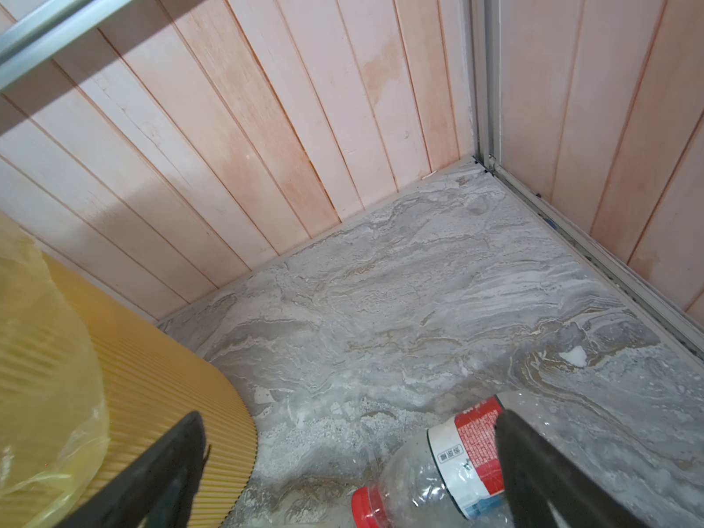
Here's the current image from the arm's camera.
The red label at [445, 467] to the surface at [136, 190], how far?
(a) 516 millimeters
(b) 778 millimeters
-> a
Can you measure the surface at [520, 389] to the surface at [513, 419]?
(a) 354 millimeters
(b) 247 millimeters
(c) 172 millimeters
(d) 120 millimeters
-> b
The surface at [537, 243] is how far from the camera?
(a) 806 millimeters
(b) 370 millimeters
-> b
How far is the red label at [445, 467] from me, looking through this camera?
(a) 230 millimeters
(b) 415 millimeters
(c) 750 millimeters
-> a
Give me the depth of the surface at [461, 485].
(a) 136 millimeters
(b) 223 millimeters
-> b
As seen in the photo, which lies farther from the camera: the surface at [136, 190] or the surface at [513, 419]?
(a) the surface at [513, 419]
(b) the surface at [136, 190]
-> b
